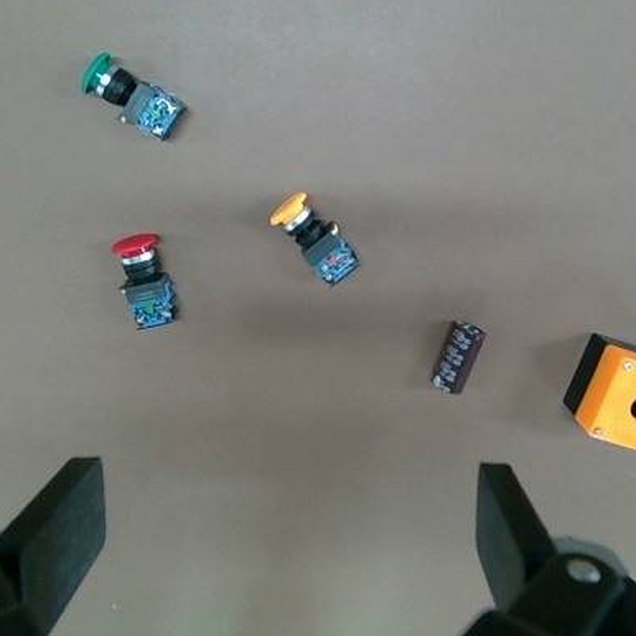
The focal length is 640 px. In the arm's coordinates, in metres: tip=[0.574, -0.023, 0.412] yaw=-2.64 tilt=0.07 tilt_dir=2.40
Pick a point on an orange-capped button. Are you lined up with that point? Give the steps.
Orange-capped button: at (313, 238)
Where the gripper would land: (310, 234)
Gap right in the picture ~ 0.003 m
Gap up in the picture ~ -0.004 m
Picture right, in the arm's axes = (cos(yaw), sin(yaw)) = (cos(-2.64), sin(-2.64)) = (-0.877, -0.481)
Picture up, in the arm's axes = (-sin(yaw), cos(yaw)) = (0.481, -0.877)
Move = gap right * picture right + gap up * picture up = 0.003 * (-0.877, -0.481) + (-0.004) * (0.481, -0.877) = (-0.005, 0.002) m
New position = tip + move = (0.574, -0.023) + (-0.005, 0.002) = (0.569, -0.021) m
Length of the move = sqrt((-0.005)**2 + 0.002**2) = 0.005 m
Lined up (within 0.02 m)? 0.005 < 0.02, so yes
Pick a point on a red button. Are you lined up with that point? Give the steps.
Red button: at (140, 279)
Where the gripper would land: (310, 234)
Gap right in the picture ~ -0.147 m
Gap up in the picture ~ -0.038 m
Picture right, in the arm's axes = (cos(yaw), sin(yaw)) = (cos(-2.64), sin(-2.64)) = (-0.877, -0.481)
Picture up, in the arm's axes = (-sin(yaw), cos(yaw)) = (0.481, -0.877)
Move = gap right * picture right + gap up * picture up = -0.147 * (-0.877, -0.481) + (-0.038) * (0.481, -0.877) = (0.111, 0.104) m
New position = tip + move = (0.574, -0.023) + (0.111, 0.104) = (0.685, 0.081) m
Length of the move = sqrt(0.111**2 + 0.104**2) = 0.152 m
Lined up (within 0.02 m)? 0.152 >= 0.02, so no
